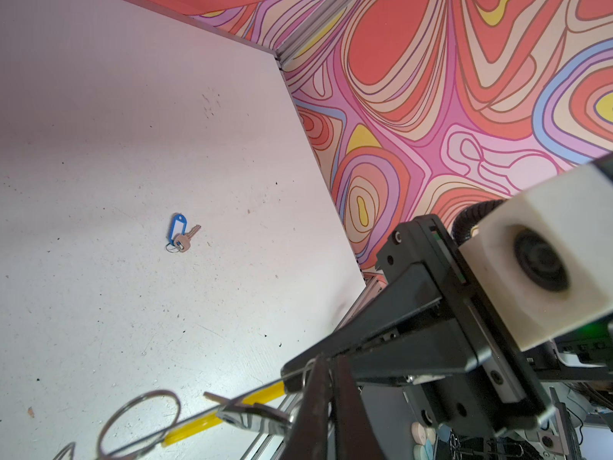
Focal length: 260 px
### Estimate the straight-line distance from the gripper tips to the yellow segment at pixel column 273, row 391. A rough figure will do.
Distance from the claw tips to the yellow segment at pixel column 273, row 391 is estimated at 0.04 metres.

